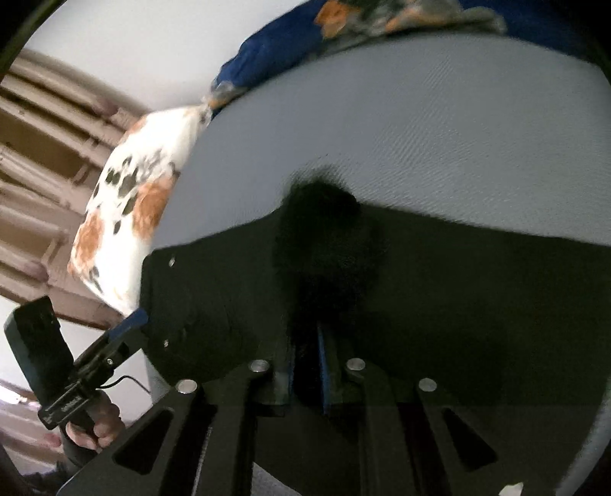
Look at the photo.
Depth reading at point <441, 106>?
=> The depth is 6.0 in.
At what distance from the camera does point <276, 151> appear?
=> It's about 10.6 in away.
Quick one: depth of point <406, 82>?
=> 7.1 in, roughly.
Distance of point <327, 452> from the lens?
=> The depth is 4.9 in.
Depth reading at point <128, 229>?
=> About 18.4 in.
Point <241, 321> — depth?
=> That's 8.1 in.
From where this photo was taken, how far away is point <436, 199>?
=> Somewhere near 5.5 in.
